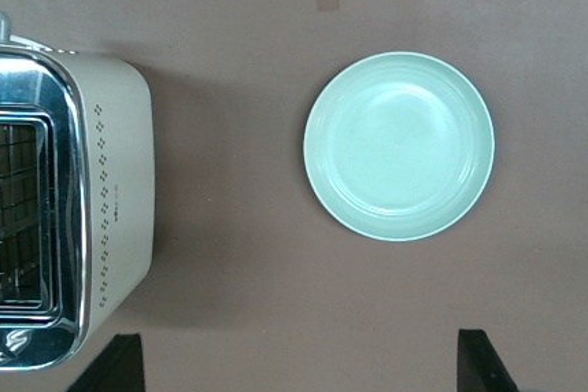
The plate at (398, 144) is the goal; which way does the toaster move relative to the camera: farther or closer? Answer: Farther.
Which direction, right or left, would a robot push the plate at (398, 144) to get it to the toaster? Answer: Left.
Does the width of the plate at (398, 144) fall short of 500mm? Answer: Yes.
